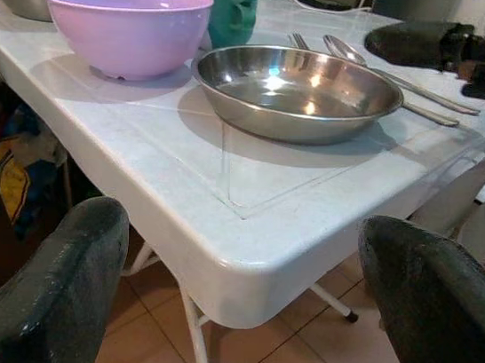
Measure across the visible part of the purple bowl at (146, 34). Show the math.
Real span: about 11.7 cm
Edge pixels: (63, 34), (202, 34)
Span in pixels = 202 - 63 = 139 px
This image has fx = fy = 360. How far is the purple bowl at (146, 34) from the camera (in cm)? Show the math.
Distance = focal length * real span / span in pixels = 360 * 11.7 / 139 = 30.3 cm
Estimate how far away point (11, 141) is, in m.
0.797
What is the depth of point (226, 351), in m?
0.898
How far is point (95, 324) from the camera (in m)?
0.077
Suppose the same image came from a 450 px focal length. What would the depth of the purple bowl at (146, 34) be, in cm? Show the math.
Distance = focal length * real span / span in pixels = 450 * 11.7 / 139 = 37.9 cm
